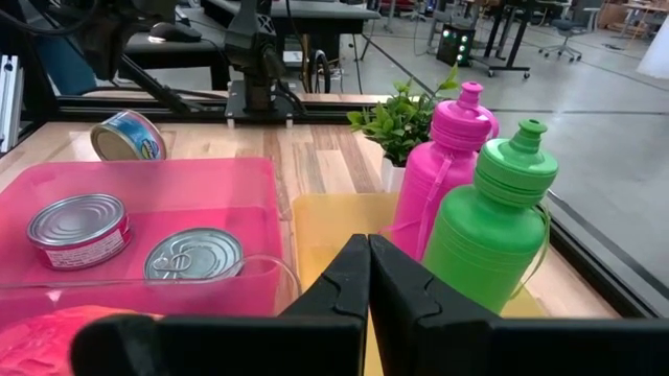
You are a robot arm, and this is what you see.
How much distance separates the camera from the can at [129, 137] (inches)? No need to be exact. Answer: Roughly 16 in.
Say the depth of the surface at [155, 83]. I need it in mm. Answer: That's 576 mm.
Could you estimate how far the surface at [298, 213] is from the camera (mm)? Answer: 354 mm.
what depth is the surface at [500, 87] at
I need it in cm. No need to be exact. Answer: I'd say 396 cm.
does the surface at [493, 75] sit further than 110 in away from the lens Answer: Yes
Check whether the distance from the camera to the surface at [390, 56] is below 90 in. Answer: No
